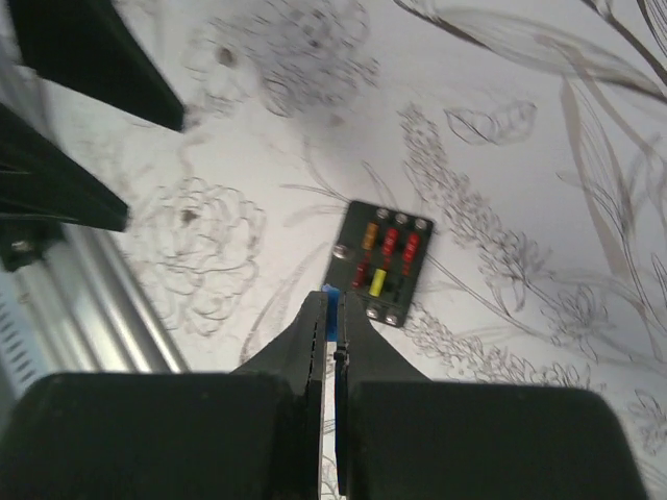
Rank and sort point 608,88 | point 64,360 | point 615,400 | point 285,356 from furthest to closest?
point 64,360 → point 608,88 → point 615,400 → point 285,356

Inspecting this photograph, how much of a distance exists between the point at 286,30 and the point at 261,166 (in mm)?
129

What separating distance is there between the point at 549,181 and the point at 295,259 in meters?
0.20

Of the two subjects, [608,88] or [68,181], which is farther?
[608,88]

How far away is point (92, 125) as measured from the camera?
408 millimetres

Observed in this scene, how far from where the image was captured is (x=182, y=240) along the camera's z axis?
0.36m

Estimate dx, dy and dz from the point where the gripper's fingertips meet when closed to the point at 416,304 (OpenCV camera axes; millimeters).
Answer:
(66, 22, 161)

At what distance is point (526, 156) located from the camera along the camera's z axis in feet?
1.00

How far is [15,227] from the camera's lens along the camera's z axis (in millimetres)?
388

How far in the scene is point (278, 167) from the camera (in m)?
0.35

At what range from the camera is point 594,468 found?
3.0 centimetres

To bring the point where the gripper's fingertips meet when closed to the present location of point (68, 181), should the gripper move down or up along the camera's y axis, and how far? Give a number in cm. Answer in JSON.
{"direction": "up", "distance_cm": 4.3}

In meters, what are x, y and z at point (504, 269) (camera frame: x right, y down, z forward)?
(0.123, 0.012, 0.299)

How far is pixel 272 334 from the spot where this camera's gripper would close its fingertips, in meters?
0.20

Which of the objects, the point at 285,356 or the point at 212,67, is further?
the point at 212,67

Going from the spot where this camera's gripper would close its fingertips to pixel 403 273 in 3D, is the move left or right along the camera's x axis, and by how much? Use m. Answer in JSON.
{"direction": "right", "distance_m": 0.054}

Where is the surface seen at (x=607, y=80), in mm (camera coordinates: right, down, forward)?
(201, -127, 301)

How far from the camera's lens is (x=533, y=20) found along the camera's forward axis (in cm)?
32.0

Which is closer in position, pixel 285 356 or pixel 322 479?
pixel 285 356

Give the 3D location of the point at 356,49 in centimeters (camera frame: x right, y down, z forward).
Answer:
(1.7, -17.5, 35.2)

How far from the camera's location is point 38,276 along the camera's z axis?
1.300ft

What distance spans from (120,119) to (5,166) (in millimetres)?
300

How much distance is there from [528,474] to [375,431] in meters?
0.01

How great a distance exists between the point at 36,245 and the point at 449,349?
0.40m

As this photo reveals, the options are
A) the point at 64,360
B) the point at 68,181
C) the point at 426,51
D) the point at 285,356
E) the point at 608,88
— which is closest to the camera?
the point at 285,356

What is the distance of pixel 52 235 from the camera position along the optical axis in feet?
1.31

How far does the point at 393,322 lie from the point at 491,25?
0.25 meters
